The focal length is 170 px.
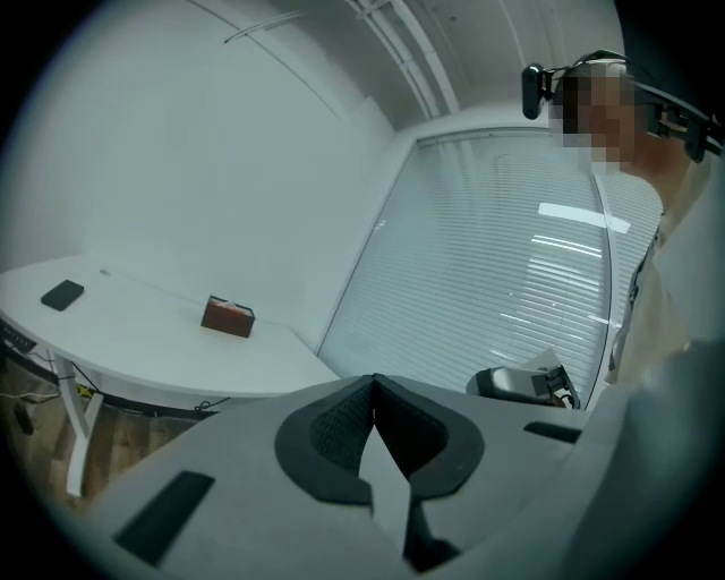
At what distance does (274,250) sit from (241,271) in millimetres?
227

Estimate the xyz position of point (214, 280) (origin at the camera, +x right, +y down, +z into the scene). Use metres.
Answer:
(-0.823, -0.055, 0.753)

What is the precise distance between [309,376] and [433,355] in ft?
1.709

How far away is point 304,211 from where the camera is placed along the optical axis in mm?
1013

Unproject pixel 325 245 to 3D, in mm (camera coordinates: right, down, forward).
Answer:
(-285, -321, 1172)

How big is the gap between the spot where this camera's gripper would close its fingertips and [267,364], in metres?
0.658

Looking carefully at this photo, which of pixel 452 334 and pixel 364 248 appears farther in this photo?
pixel 364 248

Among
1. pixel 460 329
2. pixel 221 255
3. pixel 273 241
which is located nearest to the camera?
pixel 460 329

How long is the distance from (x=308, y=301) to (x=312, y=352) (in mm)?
365

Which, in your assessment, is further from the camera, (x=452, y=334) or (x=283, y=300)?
(x=283, y=300)

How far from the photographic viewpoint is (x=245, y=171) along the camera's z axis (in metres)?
0.716

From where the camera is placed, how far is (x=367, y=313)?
0.905 m

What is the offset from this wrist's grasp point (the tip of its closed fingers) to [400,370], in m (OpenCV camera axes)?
(0.145, 0.306, 0.603)

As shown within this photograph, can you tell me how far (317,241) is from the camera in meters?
1.129

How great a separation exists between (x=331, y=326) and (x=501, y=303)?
0.881 metres

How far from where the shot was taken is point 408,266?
34.16 inches

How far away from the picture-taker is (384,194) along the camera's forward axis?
3.619 ft

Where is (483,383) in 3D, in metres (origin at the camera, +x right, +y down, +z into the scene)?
(0.087, 0.070, 0.104)

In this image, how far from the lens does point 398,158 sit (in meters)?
1.171

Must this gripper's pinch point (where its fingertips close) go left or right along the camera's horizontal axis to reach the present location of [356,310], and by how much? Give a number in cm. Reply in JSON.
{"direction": "left", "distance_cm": 6.2}

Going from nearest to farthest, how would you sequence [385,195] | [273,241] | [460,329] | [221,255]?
[460,329] < [221,255] < [273,241] < [385,195]

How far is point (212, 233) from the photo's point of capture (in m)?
0.695

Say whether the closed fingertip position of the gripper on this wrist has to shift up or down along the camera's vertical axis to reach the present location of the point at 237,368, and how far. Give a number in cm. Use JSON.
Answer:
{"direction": "down", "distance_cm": 20.5}

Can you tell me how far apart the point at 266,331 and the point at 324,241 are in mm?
697

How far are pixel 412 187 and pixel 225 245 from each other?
1.196m

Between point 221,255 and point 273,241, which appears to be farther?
point 273,241

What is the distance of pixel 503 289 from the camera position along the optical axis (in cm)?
59.2
